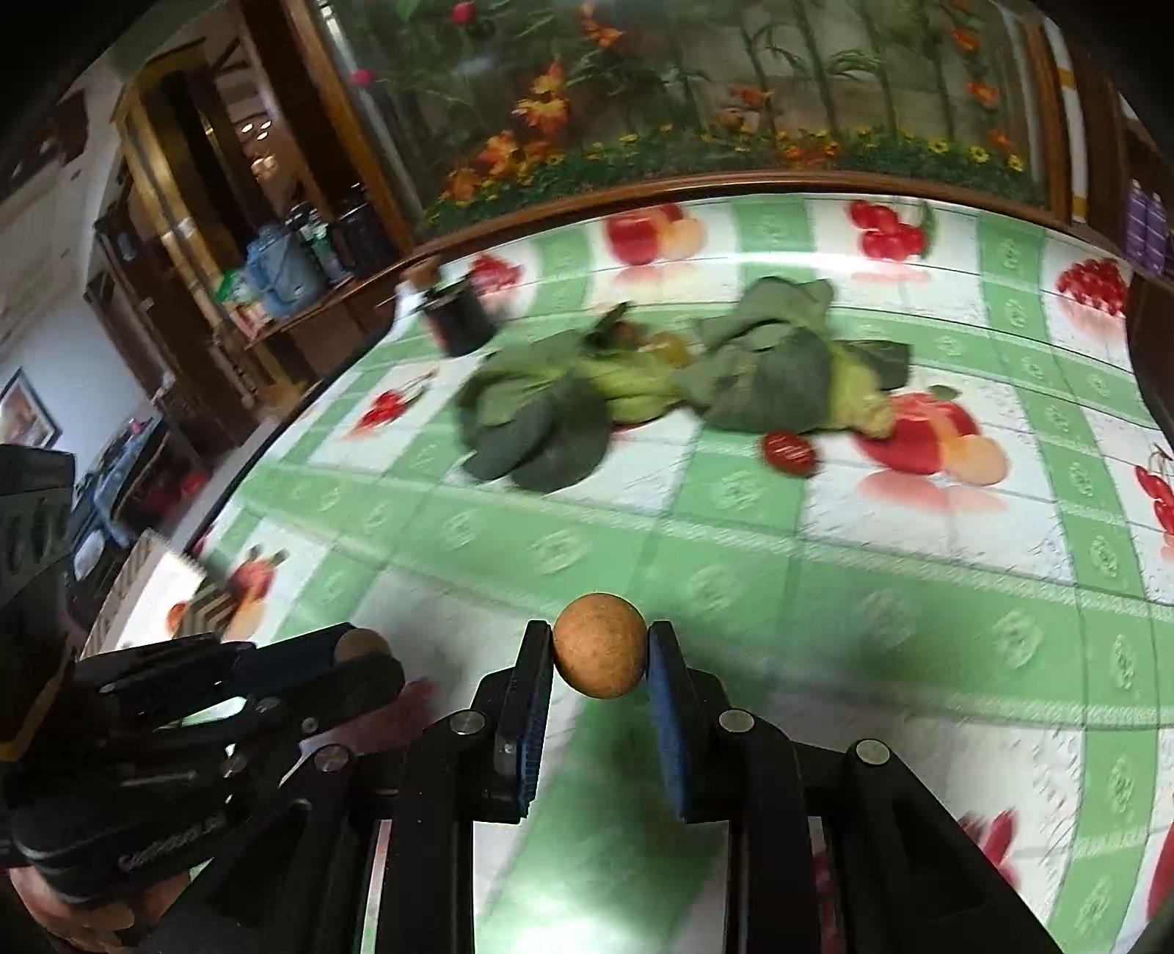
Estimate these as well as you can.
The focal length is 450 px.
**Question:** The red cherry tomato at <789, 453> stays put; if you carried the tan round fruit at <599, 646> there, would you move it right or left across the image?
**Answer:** Right

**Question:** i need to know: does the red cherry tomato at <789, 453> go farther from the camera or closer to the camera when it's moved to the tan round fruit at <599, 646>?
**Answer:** Closer

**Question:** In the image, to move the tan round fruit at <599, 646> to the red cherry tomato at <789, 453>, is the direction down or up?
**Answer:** Up

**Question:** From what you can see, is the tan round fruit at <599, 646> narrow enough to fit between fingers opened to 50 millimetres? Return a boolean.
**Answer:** True

